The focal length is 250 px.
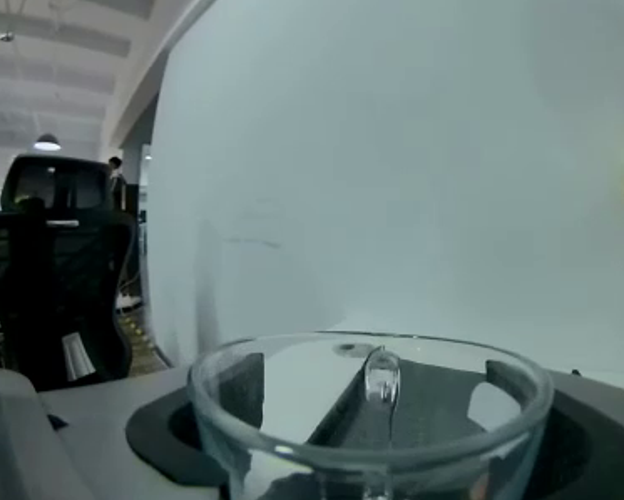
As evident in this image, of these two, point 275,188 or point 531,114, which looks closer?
point 531,114

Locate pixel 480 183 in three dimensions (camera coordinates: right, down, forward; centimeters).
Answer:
(24.8, -9.9, 31.2)

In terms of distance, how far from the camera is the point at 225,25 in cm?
84.6

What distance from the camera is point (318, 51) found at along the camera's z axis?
0.509 m

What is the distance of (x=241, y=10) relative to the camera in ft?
2.499

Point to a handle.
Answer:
(378,383)

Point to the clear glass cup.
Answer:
(363, 467)

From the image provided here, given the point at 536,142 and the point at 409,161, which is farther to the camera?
the point at 409,161

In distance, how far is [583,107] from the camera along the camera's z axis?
18.9 cm

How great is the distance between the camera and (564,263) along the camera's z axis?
9.39 inches

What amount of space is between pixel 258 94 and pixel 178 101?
79.5 cm

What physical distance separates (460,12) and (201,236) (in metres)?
1.010

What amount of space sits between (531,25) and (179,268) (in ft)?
4.608

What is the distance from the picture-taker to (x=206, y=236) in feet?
3.036

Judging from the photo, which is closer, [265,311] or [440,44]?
[440,44]

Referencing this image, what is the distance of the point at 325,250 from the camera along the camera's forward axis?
21.18 inches

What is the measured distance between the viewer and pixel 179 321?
4.132 ft

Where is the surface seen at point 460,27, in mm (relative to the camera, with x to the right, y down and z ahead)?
(235, -387, 290)

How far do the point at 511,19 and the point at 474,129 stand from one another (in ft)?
0.707
